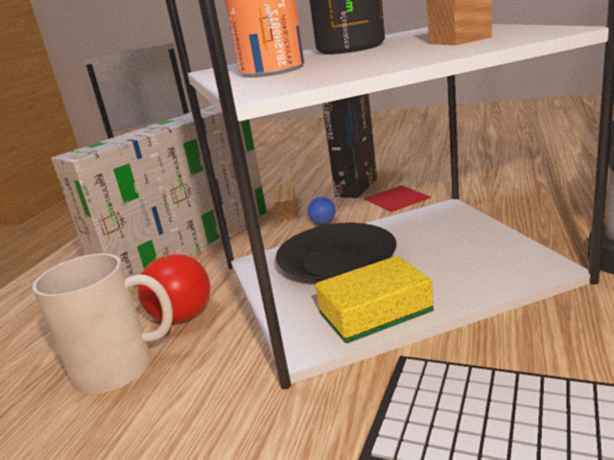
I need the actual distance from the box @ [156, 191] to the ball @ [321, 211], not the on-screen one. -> 0.237 m
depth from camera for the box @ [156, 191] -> 0.730 m
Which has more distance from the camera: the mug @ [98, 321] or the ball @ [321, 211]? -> the ball
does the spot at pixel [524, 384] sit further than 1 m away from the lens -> no
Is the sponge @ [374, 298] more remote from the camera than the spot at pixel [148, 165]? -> no
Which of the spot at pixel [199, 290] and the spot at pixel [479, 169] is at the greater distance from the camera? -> the spot at pixel [479, 169]
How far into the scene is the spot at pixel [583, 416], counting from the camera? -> 0.407 m
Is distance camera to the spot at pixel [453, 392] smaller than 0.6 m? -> yes
